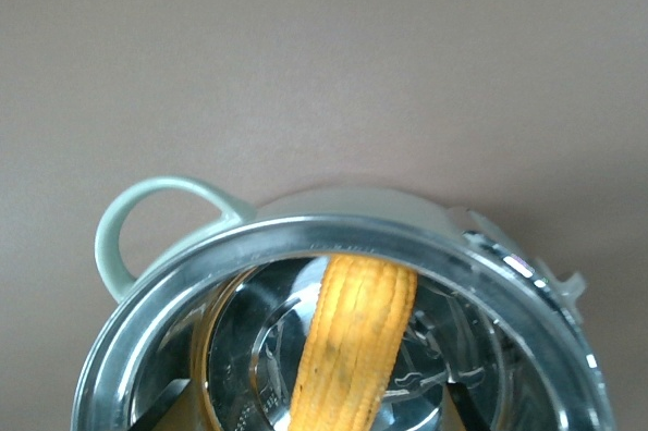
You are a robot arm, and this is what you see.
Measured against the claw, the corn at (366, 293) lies right.
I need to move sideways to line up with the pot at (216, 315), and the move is 6.5 cm to the left.
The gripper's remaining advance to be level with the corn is 4.1 cm.
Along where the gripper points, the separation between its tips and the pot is 7.7 cm.
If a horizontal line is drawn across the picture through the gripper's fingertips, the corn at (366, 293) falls above it.
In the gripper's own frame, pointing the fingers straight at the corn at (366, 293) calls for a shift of 1.8 cm to the right and 3.0 cm up.
